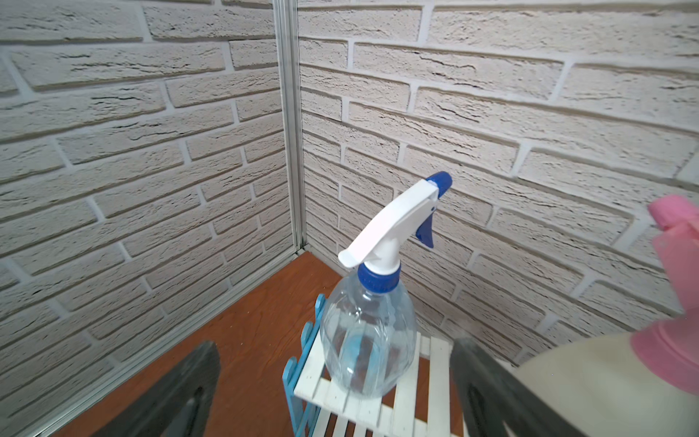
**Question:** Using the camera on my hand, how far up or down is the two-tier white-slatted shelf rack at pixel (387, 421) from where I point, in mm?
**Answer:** Move 172 millimeters down.

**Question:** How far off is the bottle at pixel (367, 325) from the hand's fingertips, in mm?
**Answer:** The gap is 104 millimeters.

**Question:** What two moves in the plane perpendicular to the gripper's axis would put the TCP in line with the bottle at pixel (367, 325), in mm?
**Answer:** To line the gripper up with the bottle at pixel (367, 325) in its own frame, it should move 23 millimeters right and 71 millimeters down.

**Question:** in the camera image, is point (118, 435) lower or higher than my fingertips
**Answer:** Point (118, 435) is lower in the camera image.

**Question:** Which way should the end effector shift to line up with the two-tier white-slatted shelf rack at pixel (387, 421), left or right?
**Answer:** Right for the two-tier white-slatted shelf rack at pixel (387, 421).

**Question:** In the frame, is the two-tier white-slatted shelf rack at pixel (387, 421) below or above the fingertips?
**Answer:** In the frame, the two-tier white-slatted shelf rack at pixel (387, 421) is below the fingertips.

